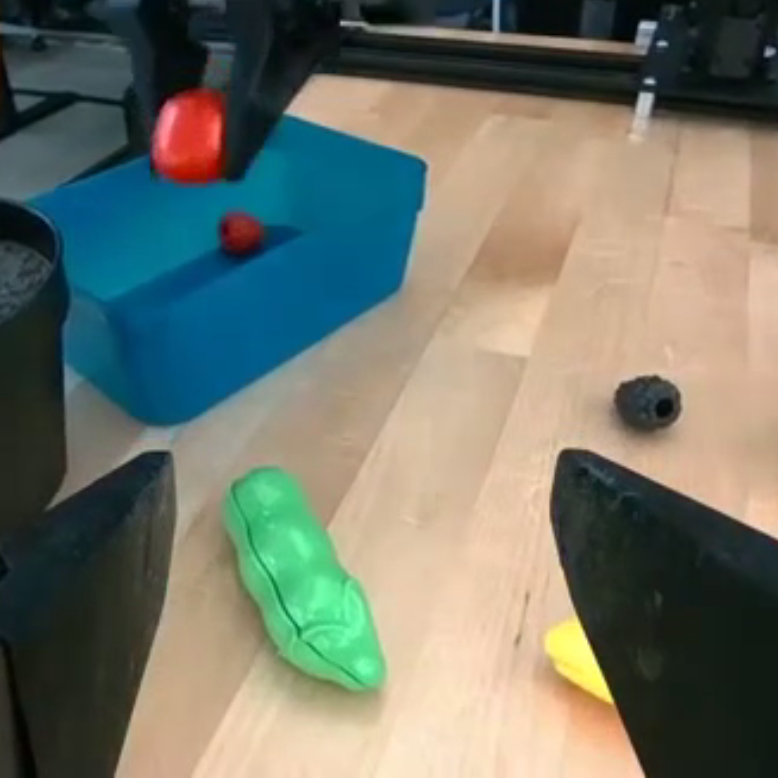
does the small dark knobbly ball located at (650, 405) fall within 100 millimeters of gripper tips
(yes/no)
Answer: no
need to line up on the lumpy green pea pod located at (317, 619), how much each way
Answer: left: 2 millimeters; down: 95 millimeters
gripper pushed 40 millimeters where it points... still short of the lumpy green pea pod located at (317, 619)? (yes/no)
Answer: yes
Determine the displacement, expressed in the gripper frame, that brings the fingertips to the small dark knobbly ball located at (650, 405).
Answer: right: 134 millimeters; down: 68 millimeters; forward: 187 millimeters
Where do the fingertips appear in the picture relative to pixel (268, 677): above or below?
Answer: above
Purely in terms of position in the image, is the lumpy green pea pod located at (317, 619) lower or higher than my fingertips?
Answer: lower
